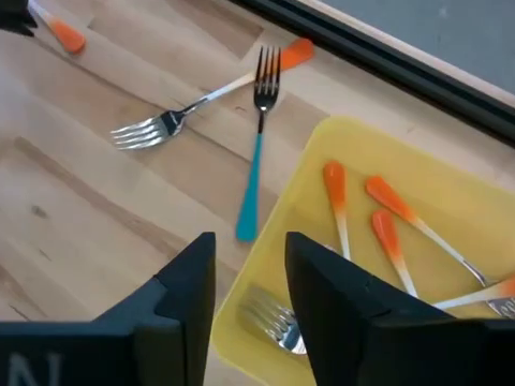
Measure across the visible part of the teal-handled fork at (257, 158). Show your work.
Actual size ~ 18.4 cm
Opposite edges: (247, 242), (271, 48)
Size in pixels = sqrt((271 - 247)**2 + (242 - 48)**2) = 195 px
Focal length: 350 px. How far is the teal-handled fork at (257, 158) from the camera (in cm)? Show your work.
Depth = focal length * actual size / size in pixels = 350 * 18.4 / 195 = 33.0 cm
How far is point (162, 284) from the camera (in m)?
0.070
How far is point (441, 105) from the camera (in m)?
0.302
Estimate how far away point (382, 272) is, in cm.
28.4
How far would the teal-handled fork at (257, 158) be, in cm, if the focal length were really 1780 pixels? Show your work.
Depth = focal length * actual size / size in pixels = 1780 * 18.4 / 195 = 168.0 cm
